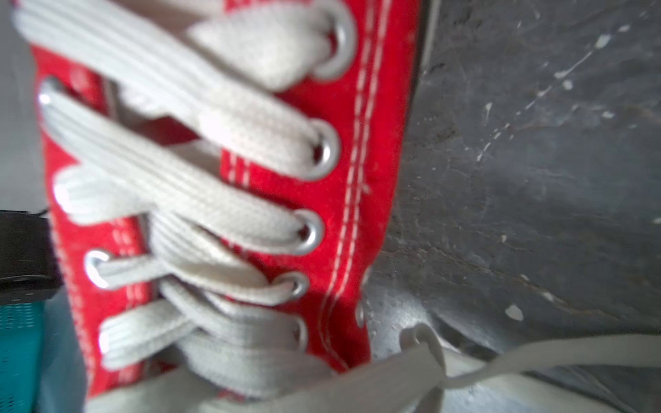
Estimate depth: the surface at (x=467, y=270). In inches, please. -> 5.3 in
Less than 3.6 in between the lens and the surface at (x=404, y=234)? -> no
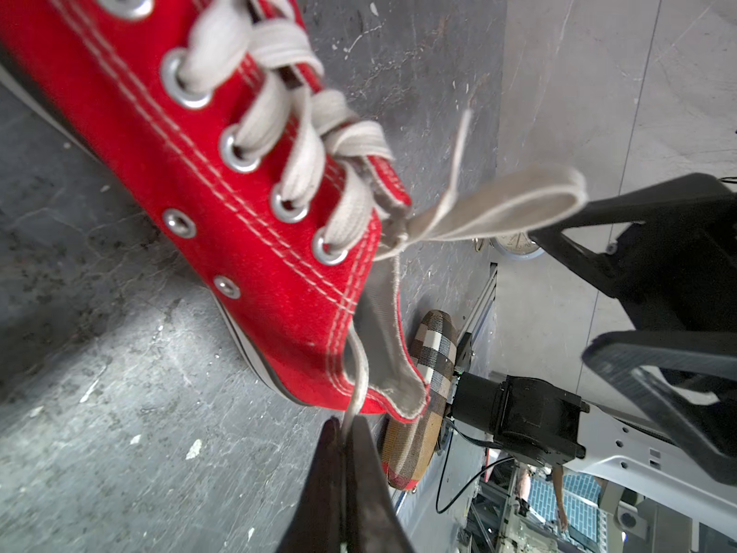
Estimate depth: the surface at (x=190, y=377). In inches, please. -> 4.8 in
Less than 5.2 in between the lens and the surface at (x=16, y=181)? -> yes
